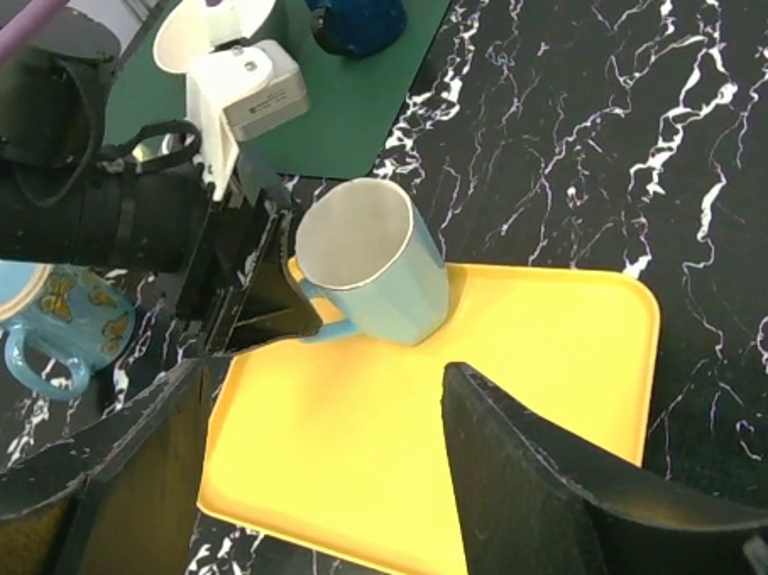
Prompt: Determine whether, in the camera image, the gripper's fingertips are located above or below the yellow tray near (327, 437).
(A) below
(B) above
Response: B

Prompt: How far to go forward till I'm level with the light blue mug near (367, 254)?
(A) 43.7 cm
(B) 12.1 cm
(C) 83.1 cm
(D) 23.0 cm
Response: D

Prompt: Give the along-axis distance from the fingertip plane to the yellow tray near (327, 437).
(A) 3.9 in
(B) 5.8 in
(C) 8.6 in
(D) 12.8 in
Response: B

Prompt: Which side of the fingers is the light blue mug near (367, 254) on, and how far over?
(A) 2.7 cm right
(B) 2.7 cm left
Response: A

